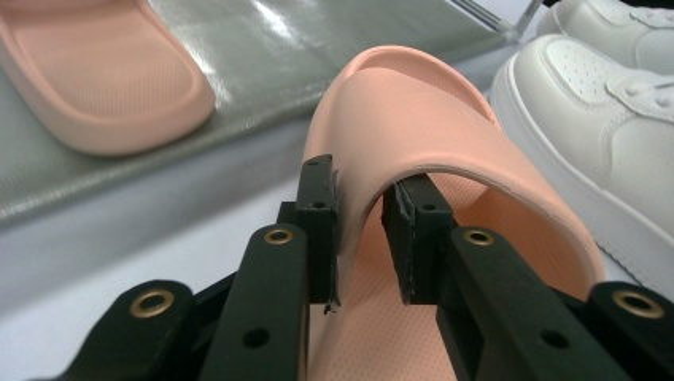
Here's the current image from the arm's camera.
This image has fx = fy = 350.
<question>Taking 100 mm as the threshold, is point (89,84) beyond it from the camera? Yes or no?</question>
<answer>Yes.</answer>
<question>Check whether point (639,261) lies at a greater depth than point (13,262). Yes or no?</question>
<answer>Yes.</answer>
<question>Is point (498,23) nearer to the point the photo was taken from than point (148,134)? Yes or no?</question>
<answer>No.</answer>
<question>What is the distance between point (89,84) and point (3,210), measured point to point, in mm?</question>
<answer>Point (3,210) lies at a distance from point (89,84) of about 72 mm.</answer>
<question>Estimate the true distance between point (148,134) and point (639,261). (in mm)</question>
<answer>Taking depth into account, point (148,134) and point (639,261) are 286 mm apart.</answer>
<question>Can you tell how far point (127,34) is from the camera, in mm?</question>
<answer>Relative to the camera, point (127,34) sits at a depth of 210 mm.</answer>
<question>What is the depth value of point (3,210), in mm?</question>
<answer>Seen from the camera, point (3,210) lies at a depth of 160 mm.</answer>
